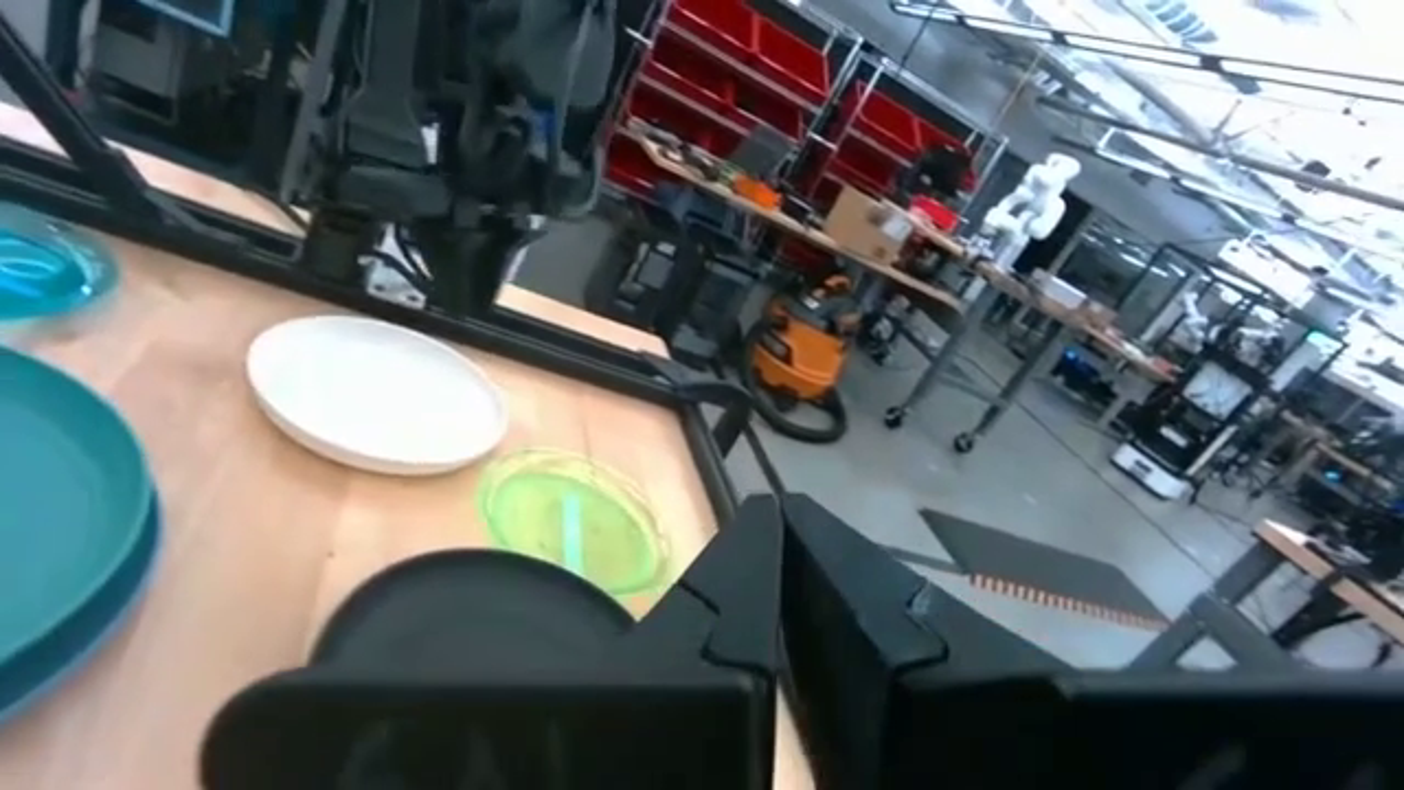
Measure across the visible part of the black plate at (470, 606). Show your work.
Real span ≈ 15.9 cm
Edges: (329, 620), (611, 597)
Apparent span = √((611 - 329)² + (620 - 597)²) = 283 px
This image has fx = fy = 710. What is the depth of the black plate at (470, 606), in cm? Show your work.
Distance = focal length × real span / apparent span = 710 × 15.9 / 283 = 39.9 cm
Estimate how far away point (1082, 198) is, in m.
5.53
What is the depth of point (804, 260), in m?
3.60
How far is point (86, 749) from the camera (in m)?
0.28
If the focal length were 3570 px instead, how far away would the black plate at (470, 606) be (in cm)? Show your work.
Distance = focal length × real span / apparent span = 3570 × 15.9 / 283 = 200.6 cm
